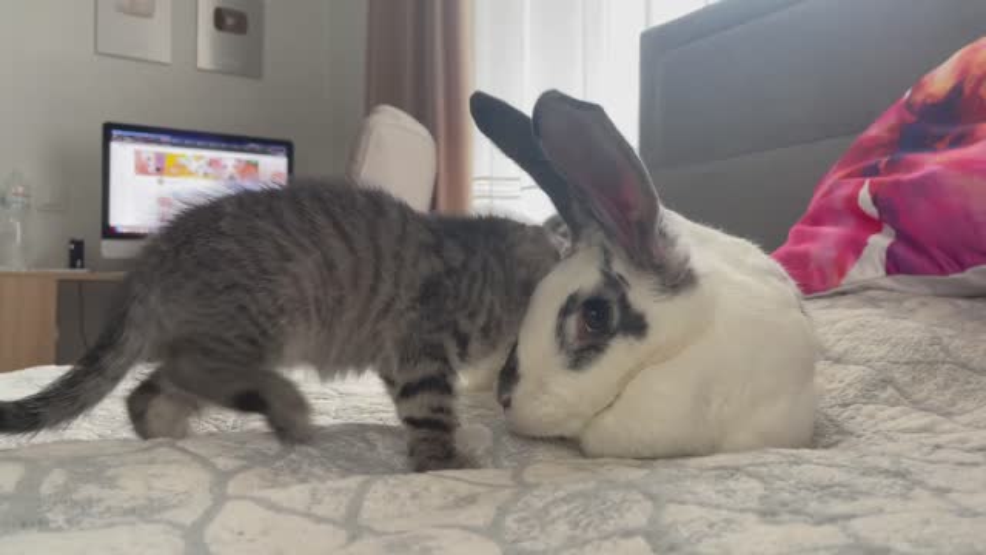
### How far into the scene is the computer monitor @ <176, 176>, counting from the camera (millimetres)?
3992 millimetres

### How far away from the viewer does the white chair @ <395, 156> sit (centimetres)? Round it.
281 centimetres

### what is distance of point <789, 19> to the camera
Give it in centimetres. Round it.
240 centimetres

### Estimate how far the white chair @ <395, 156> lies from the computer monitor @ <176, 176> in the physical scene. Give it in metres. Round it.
1.43 metres

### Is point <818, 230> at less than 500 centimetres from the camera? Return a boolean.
True

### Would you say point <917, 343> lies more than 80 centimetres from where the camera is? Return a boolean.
True

